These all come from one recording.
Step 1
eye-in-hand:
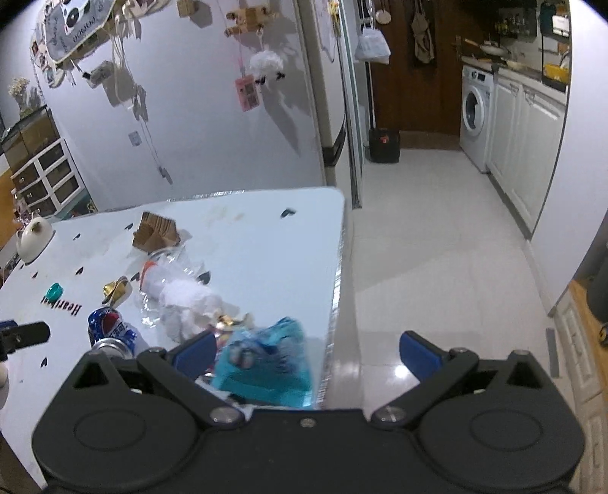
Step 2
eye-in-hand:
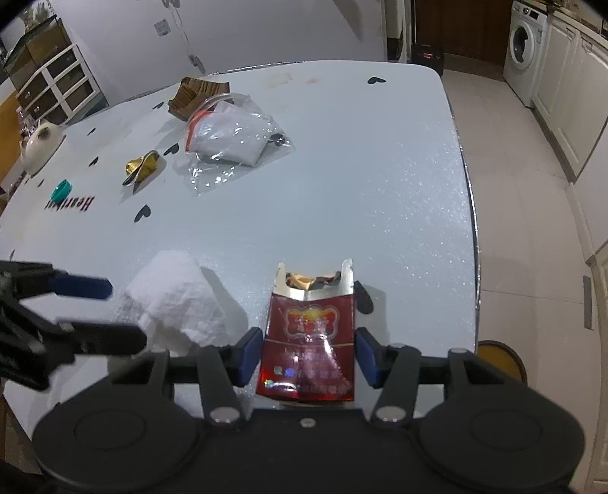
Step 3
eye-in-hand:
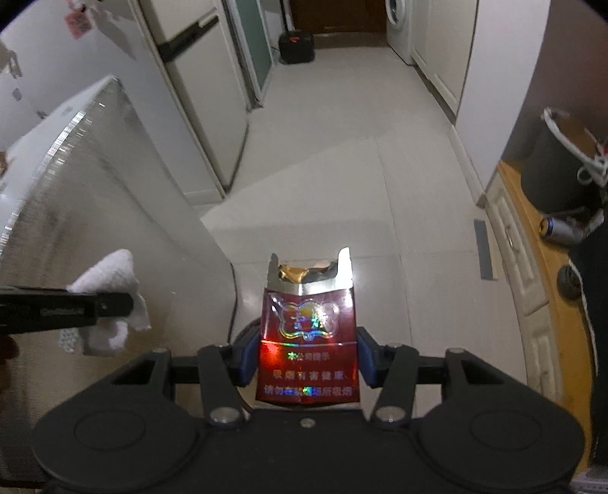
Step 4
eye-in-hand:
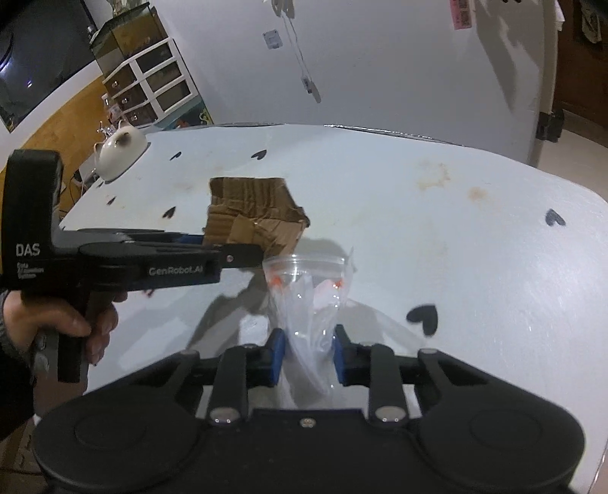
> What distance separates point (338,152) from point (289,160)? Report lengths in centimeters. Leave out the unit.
7.3
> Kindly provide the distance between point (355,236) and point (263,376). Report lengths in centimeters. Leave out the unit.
20.3
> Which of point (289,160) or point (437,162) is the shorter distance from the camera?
point (437,162)
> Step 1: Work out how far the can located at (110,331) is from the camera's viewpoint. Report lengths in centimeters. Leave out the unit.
32.2
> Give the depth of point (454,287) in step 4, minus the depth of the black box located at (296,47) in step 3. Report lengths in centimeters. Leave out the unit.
-142.5
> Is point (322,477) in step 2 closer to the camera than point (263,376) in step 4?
Yes.
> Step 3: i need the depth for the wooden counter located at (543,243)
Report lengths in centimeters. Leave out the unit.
61.3
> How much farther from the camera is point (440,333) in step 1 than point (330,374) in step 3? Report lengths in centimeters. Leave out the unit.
96.2
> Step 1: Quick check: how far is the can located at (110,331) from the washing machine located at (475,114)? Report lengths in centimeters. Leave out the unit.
252.8
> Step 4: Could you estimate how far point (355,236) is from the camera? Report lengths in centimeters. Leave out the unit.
27.5
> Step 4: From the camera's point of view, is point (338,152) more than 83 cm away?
No.
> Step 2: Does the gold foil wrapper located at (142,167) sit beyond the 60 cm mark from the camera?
No.
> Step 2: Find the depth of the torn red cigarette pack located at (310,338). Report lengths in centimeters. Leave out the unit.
12.7
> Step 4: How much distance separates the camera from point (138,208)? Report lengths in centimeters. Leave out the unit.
46.1
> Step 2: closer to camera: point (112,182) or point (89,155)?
point (112,182)
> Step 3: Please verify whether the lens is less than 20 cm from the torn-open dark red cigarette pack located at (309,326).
Yes.
